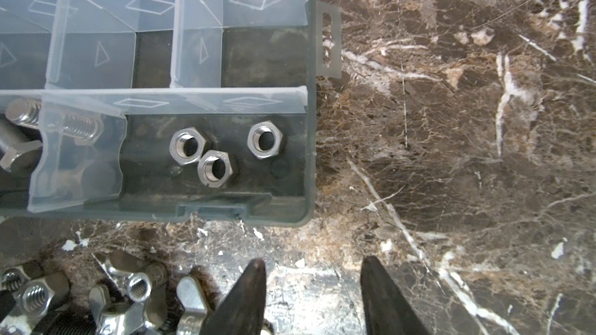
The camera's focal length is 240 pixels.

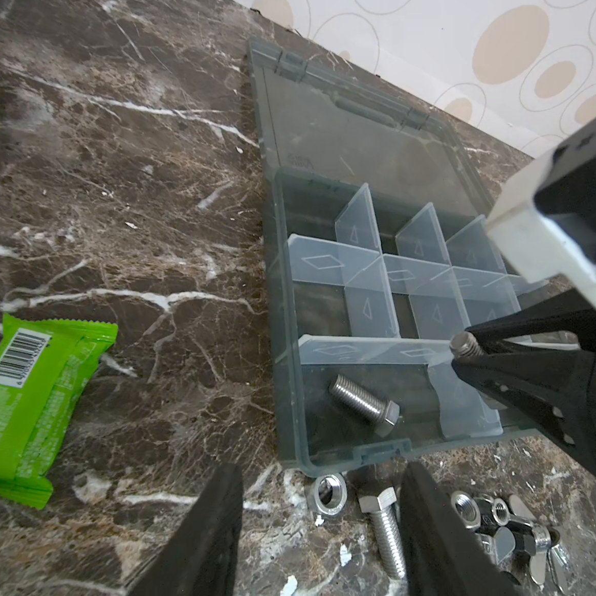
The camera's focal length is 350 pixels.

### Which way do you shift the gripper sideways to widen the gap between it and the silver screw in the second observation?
left

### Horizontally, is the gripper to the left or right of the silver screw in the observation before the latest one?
right

